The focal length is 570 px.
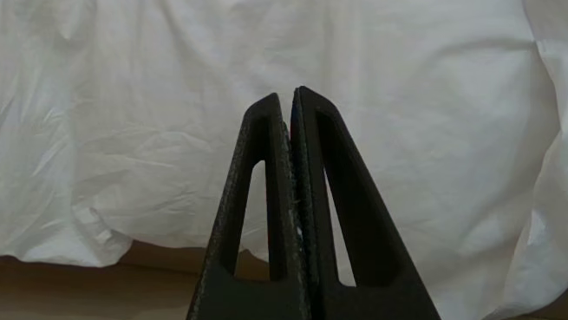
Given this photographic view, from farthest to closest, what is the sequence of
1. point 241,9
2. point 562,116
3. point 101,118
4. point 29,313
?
point 29,313
point 101,118
point 241,9
point 562,116

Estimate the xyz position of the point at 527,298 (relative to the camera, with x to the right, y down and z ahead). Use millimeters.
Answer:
(197, 112, 474)

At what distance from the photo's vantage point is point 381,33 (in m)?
0.487

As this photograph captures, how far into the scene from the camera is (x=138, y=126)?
502 mm

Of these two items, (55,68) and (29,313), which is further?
(29,313)

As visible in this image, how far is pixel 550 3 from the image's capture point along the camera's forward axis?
1.417 feet

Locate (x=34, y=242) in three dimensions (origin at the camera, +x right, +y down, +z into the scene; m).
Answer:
(-0.276, 0.091, 0.603)

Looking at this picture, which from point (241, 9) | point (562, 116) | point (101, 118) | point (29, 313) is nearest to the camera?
point (562, 116)

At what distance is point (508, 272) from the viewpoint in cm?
48.6

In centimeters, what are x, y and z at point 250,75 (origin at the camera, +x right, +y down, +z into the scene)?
(-3.0, -7.6, 49.4)

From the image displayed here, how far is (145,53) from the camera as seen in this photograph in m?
0.484

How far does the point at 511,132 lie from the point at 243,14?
0.775 feet

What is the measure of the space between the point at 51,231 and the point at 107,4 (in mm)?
261

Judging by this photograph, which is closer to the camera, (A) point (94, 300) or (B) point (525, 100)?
(B) point (525, 100)

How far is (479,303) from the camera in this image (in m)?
0.522

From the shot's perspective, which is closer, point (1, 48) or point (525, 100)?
point (525, 100)

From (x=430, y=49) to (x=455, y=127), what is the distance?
64 mm

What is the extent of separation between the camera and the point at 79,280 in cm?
87.4

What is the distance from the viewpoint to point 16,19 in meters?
0.530

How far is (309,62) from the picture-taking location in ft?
1.643

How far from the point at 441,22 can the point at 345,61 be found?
89 millimetres

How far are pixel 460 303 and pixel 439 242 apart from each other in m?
0.077

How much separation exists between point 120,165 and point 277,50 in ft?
0.593
